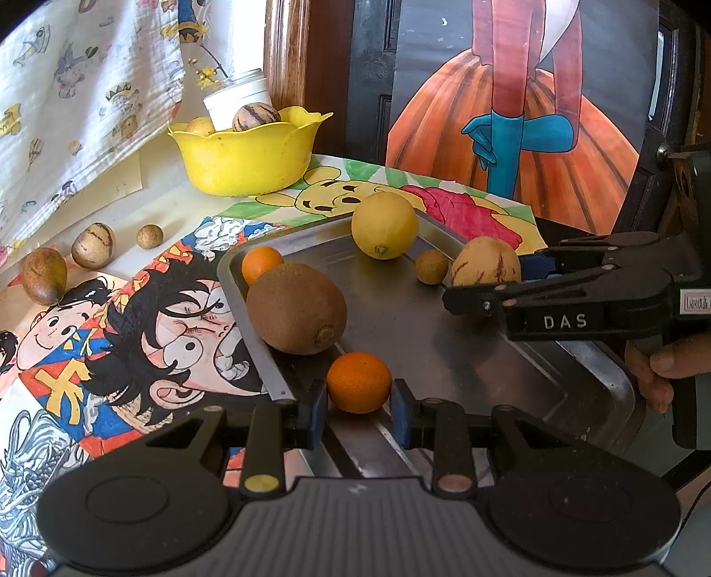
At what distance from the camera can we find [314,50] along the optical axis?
42.8 centimetres

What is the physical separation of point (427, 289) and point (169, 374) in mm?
195

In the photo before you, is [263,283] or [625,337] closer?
[625,337]

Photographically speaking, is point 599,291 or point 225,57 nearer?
point 599,291

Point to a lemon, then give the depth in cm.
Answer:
(385, 224), 25.1 cm

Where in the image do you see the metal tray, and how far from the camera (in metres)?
(445, 346), 0.210 metres

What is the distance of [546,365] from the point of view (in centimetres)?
19.5

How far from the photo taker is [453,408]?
9.6 centimetres

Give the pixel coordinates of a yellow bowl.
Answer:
[249,160]

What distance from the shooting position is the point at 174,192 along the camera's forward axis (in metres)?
0.398

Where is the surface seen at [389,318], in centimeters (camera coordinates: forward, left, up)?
(22.9, -2.1, -0.8)

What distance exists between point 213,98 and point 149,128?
101 millimetres

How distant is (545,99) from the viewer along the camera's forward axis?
0.510 m

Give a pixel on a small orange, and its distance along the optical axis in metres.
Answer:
(359, 387), 0.148 metres

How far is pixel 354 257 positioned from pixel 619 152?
0.719m

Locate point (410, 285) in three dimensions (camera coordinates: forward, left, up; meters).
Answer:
(0.256, -0.041, 0.017)

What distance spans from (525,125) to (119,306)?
0.758m

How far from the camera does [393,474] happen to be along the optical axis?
143mm

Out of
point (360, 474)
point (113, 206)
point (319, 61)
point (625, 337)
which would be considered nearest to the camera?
point (625, 337)

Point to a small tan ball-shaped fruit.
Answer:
[431, 266]

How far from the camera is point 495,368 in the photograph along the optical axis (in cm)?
19.6

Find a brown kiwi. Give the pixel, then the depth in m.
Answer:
(297, 309), 0.172 m

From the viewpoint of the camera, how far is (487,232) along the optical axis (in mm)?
356
